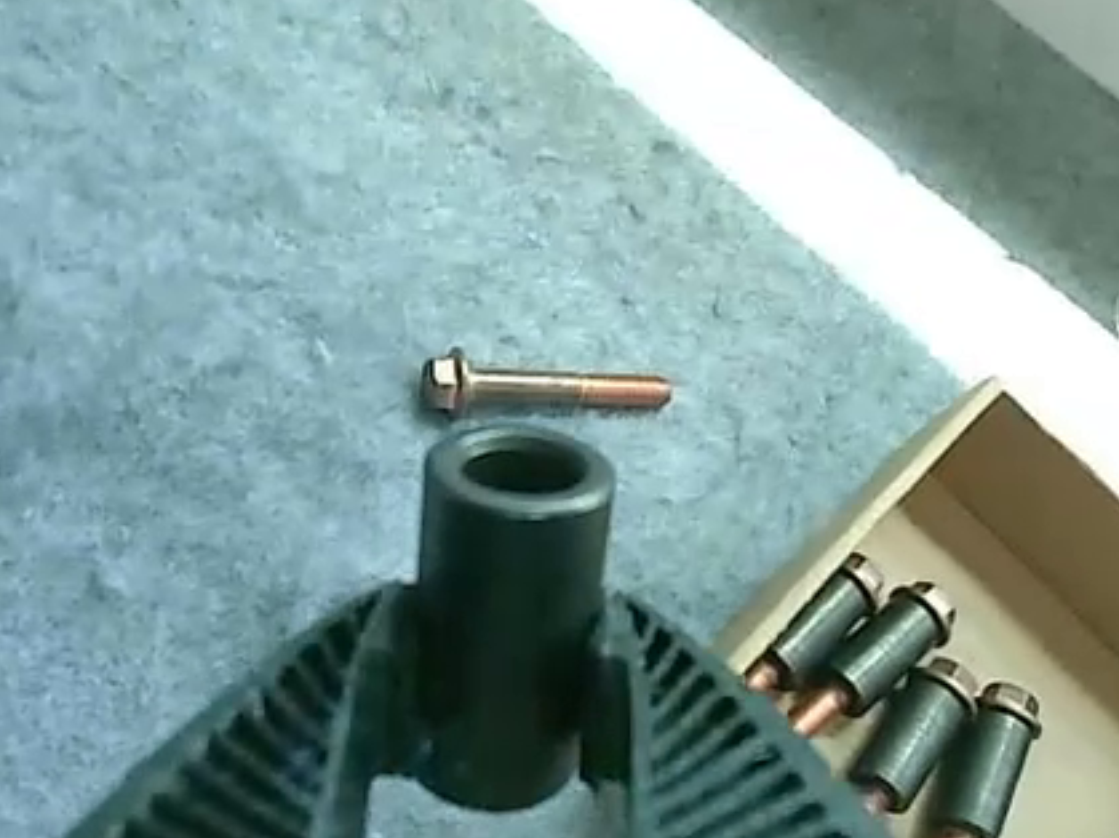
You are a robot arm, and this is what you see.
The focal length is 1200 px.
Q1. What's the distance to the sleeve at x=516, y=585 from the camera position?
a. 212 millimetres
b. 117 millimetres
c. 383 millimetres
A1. b

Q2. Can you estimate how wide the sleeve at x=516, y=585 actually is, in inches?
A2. 0.7 inches

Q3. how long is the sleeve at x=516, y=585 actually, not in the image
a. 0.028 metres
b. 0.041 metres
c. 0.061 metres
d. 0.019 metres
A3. b

